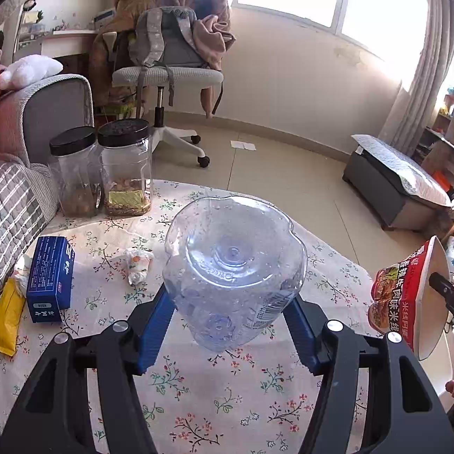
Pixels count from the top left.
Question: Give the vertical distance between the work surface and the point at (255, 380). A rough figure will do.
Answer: 0 cm

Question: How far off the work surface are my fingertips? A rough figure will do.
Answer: 15 cm

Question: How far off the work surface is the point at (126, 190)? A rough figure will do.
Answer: 4 cm

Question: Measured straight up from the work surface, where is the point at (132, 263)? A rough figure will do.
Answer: 2 cm

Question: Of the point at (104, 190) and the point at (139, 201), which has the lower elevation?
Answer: the point at (139, 201)

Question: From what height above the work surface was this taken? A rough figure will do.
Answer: 27 cm

